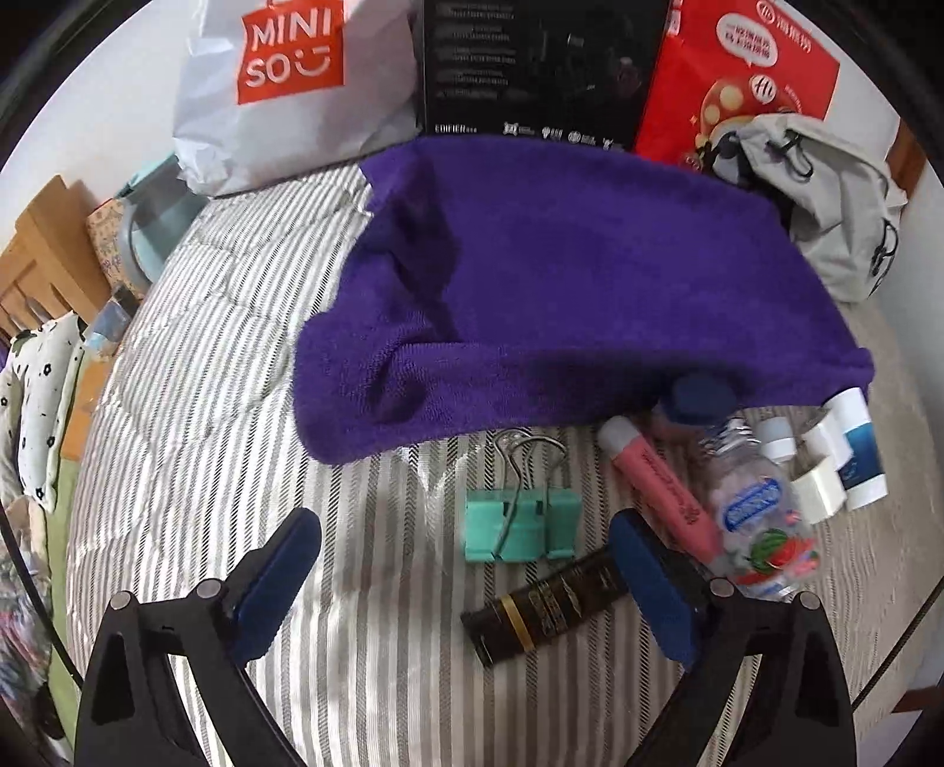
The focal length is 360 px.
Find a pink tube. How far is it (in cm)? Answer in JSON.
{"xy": [620, 441], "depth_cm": 14.1}
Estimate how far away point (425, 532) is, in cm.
13.3
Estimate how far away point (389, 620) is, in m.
0.117
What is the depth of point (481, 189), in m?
0.225
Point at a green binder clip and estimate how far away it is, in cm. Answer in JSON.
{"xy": [519, 523], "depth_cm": 12.1}
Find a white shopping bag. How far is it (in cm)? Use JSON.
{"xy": [277, 123], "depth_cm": 19.1}
